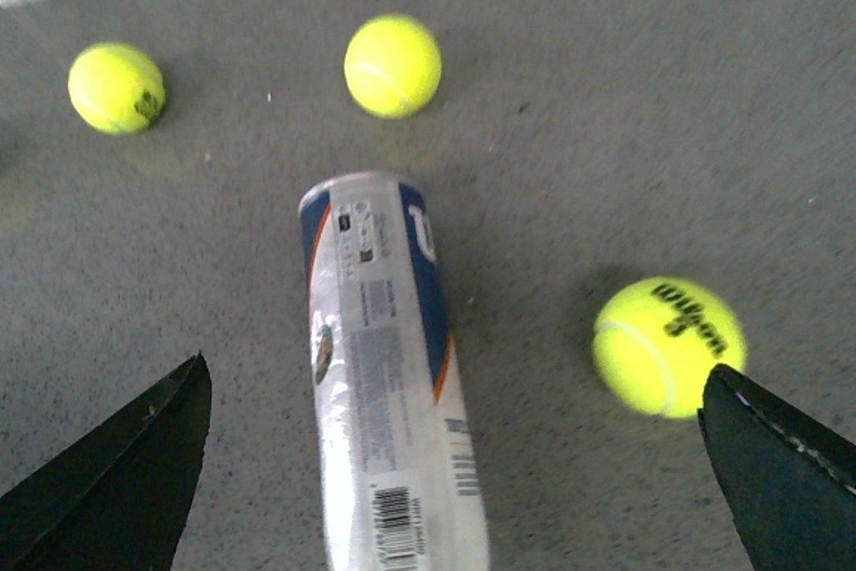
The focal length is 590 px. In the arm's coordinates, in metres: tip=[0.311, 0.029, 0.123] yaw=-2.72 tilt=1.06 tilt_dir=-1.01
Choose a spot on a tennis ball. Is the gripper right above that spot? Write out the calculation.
Tennis ball: at (666, 330)
Spot straight below the gripper: (525, 511)
Error right in the picture ≈ 0.072 m
Error up in the picture ≈ 0.067 m
Picture right, in the arm's axes = (cos(yaw), sin(yaw)) = (cos(-2.72), sin(-2.72)) = (-0.912, -0.409)
Picture up, in the arm's axes = (-sin(yaw), cos(yaw)) = (0.409, -0.912)
Move = error right × picture right + error up × picture up = 0.072 × (-0.912, -0.409) + 0.067 × (0.409, -0.912) = (-0.038, -0.091) m
New position = tip + move = (0.311, 0.029) + (-0.038, -0.091) = (0.273, -0.062) m
Distance to move = √((-0.038)² + (-0.091)²) = 0.099 m
Lined up (within 0.02 m)? 0.099 ≥ 0.02, so no
